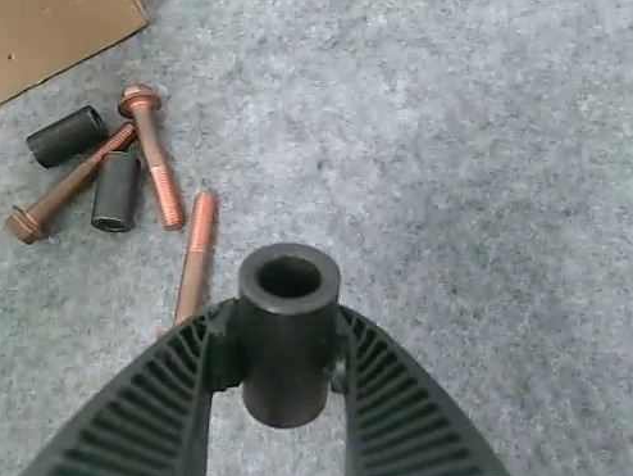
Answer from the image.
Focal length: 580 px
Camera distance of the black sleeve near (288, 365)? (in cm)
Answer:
11.3 cm
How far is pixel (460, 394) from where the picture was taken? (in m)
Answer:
0.226 m
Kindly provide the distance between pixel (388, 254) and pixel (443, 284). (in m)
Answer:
0.026 m
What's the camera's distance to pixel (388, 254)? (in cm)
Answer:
24.9 cm
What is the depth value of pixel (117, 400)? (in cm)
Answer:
9.3 cm
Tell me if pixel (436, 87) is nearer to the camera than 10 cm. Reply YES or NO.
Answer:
NO
